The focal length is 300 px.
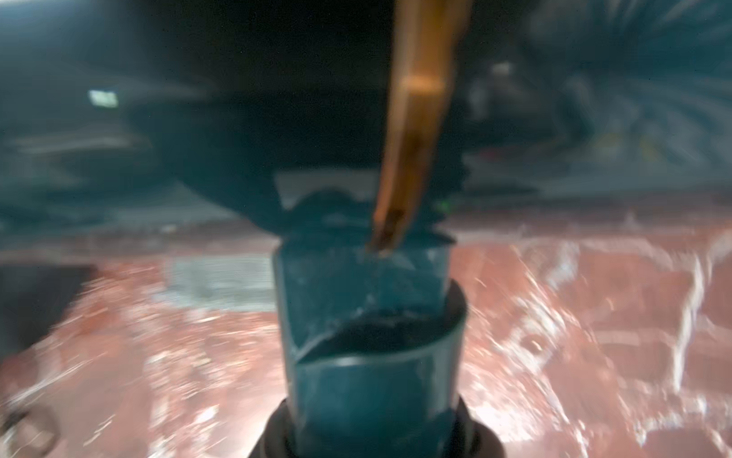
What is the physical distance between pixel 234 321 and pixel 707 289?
1.118 feet

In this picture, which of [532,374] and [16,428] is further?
[16,428]

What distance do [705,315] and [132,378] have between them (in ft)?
1.439

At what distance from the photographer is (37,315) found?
24.3 cm

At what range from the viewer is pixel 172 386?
0.252 m

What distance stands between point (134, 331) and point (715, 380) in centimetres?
43.7

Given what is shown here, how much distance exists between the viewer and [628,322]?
210 mm

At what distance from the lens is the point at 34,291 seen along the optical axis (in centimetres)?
23.3

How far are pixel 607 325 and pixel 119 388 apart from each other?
1.295ft

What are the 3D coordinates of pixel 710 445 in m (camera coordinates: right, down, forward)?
(0.217, 0.128, 0.195)

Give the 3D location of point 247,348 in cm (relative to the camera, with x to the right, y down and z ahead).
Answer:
(-9.9, 9.2, 24.6)

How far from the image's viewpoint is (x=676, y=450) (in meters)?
0.197

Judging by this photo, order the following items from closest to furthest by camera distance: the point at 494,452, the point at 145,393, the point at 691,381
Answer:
the point at 494,452
the point at 691,381
the point at 145,393

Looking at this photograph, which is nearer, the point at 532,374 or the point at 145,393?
the point at 532,374

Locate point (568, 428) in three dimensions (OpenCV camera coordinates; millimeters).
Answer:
(138, 127, 207)

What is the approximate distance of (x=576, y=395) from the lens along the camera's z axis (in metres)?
0.209

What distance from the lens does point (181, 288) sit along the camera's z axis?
0.820 feet

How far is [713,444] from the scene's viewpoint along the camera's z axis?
0.195 m

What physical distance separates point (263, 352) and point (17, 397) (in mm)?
256

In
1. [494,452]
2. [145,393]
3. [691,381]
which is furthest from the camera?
[145,393]

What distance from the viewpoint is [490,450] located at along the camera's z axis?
0.217 feet

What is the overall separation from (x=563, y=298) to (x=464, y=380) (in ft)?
0.290

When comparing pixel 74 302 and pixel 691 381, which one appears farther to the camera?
pixel 74 302
